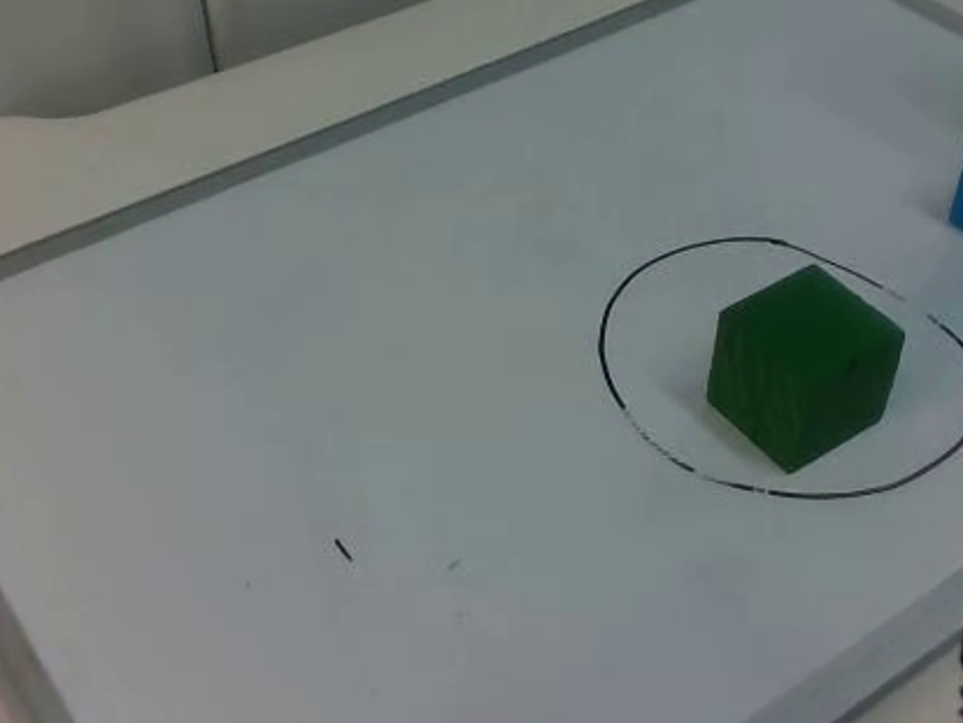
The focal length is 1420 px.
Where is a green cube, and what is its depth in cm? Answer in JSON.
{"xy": [805, 359], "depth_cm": 50.2}
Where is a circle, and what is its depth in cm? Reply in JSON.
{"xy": [657, 331], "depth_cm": 58.9}
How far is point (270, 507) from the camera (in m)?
0.522
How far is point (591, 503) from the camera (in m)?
0.520
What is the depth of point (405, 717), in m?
0.456
